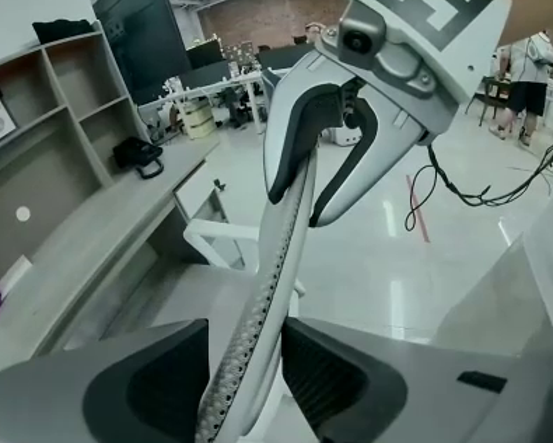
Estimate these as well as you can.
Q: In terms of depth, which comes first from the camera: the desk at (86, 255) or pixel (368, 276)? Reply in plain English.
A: That's the desk at (86, 255).
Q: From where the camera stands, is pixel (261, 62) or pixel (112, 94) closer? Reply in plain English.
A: Pixel (112, 94), by the look of it.
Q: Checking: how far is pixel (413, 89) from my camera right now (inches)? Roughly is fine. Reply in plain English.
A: That's 4 inches.
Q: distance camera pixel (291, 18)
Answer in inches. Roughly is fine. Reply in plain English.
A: Close to 142 inches.
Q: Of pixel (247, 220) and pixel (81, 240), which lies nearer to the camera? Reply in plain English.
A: The nearer one is pixel (81, 240).
